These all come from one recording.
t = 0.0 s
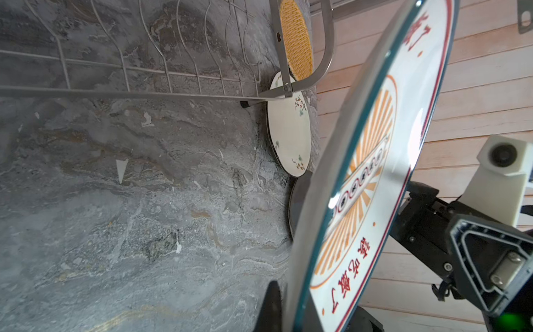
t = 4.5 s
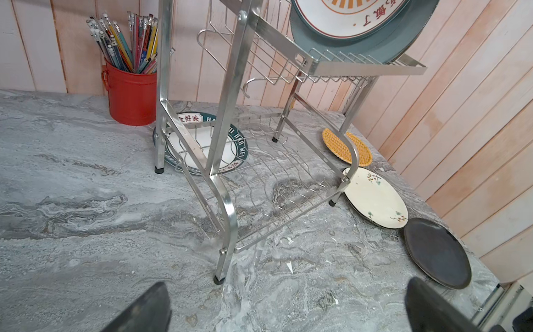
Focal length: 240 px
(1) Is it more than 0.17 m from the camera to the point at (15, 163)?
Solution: Yes
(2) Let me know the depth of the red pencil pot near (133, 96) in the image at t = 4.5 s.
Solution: 0.495 m
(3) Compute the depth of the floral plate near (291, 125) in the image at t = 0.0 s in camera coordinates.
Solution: 0.491 m
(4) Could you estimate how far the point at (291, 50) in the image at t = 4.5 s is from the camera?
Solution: 0.183 m
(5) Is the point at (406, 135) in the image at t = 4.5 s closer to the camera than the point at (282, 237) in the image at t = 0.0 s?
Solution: No
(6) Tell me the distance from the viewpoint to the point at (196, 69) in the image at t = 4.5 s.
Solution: 0.650 m
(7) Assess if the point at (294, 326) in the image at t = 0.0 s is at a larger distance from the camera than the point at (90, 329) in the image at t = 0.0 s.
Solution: No
